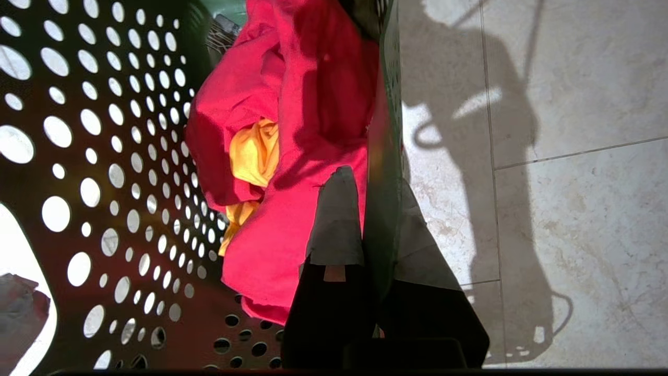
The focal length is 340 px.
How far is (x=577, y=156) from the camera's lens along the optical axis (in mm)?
511

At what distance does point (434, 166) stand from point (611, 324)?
454mm

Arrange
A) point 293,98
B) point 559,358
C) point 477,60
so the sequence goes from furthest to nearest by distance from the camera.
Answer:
point 559,358 → point 477,60 → point 293,98

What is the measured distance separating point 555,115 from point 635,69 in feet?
0.371

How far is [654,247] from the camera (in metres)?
0.549

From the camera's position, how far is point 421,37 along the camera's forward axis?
47.5 cm

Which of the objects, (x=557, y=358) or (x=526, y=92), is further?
(x=557, y=358)

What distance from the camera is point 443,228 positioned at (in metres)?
0.569

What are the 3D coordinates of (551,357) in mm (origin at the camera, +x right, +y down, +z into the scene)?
(415, 333, 641)

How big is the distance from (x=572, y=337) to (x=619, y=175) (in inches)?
12.57

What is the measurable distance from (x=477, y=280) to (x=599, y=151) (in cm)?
28.4

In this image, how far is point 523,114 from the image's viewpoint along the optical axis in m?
0.499

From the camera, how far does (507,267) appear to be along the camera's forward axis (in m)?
0.587

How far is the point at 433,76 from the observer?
0.491 m

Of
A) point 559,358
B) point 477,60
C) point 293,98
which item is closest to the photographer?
point 293,98

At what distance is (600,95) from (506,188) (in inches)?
7.17

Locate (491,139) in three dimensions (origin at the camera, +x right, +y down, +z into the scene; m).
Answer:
(0.237, -0.072, 0.515)

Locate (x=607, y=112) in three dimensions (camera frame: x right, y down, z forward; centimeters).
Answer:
(39.6, -10.7, 48.7)

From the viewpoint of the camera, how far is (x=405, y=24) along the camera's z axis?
1.543ft

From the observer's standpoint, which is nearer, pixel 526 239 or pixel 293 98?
pixel 293 98

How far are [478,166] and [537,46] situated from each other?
0.185 meters

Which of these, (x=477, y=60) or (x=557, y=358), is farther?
(x=557, y=358)

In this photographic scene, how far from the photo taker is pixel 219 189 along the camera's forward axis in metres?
0.302
